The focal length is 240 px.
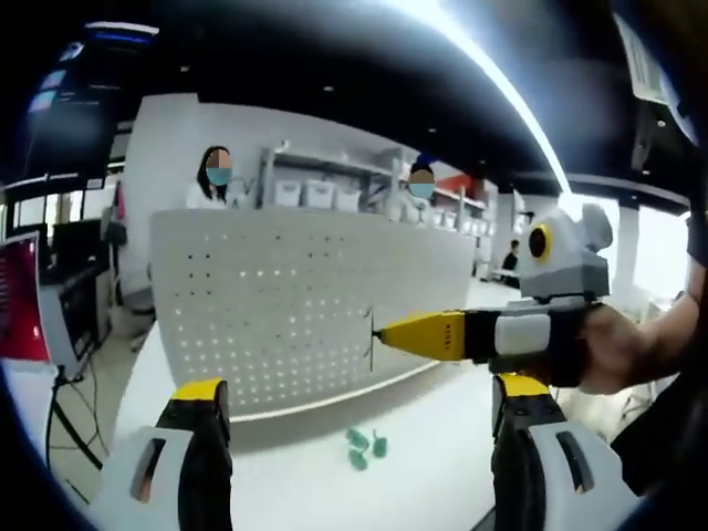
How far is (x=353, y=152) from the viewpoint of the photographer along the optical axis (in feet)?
9.727

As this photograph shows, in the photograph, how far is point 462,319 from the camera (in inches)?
4.41

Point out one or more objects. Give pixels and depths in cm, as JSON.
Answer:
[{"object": "perforated white mounting plate", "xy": [299, 304], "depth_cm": 35.7}, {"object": "white table", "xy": [431, 465], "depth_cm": 27.7}]

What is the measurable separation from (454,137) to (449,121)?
0.473 m

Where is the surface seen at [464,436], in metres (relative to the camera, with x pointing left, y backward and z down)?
(-0.205, -0.337, 0.319)

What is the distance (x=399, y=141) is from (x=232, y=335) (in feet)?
12.158

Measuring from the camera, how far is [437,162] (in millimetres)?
3730

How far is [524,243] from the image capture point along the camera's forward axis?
157mm

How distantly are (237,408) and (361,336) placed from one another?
0.275 metres

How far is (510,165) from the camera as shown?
11.213 feet

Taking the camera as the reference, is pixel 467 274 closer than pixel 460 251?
No

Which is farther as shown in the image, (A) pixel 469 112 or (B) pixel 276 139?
(A) pixel 469 112

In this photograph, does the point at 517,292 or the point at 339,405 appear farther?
the point at 517,292

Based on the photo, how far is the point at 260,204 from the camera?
2.455 m

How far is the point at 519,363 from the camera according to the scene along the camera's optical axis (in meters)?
0.109

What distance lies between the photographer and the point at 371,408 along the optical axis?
427 mm

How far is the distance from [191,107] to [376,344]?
10.013 feet

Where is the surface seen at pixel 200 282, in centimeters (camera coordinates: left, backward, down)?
(21.4, -26.9, 1.6)
